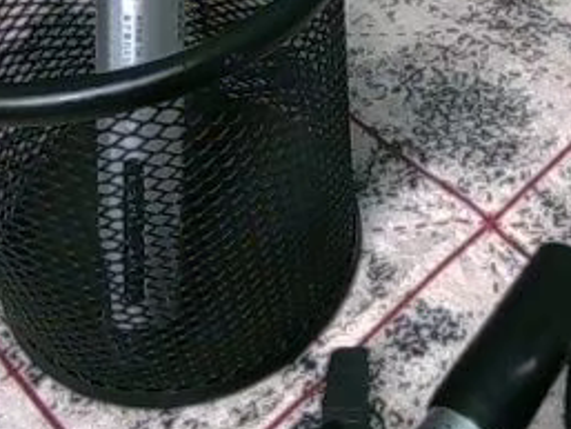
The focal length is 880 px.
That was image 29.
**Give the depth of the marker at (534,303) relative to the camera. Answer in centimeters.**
18.1cm.

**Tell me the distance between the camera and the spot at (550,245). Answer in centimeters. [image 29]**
19.2cm.

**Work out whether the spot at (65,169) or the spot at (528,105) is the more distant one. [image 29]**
The spot at (528,105).

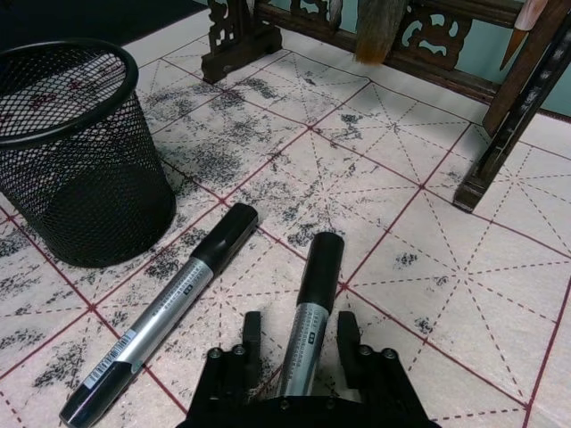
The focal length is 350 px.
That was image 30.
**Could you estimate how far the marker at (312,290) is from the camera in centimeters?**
18.3cm.

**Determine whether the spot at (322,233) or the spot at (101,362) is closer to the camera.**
The spot at (101,362).

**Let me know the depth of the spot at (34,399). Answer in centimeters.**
16.4cm.

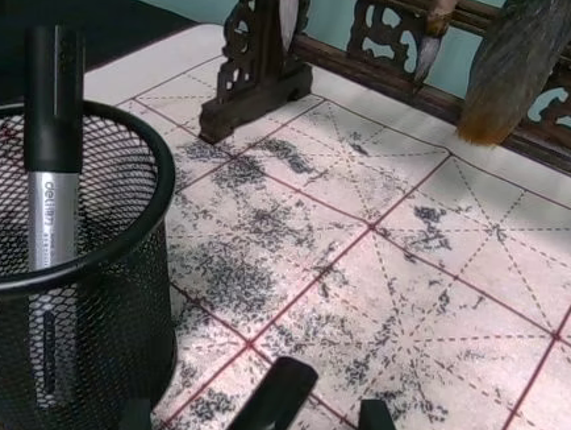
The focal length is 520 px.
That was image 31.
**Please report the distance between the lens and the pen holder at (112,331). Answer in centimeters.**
15.3cm.

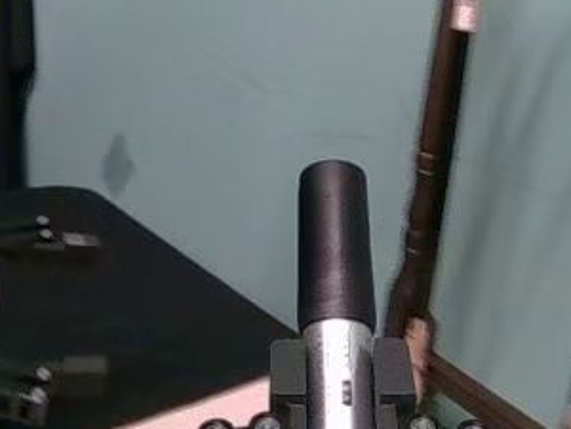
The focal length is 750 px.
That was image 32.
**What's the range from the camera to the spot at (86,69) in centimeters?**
84.0cm.

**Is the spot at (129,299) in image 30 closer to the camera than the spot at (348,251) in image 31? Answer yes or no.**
Yes.

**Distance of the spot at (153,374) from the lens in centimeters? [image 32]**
54.0cm.

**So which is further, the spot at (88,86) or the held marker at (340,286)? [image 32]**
The spot at (88,86).

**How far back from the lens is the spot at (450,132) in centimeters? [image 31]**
37.3cm.

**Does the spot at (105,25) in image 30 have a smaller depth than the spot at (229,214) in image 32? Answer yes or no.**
Yes.

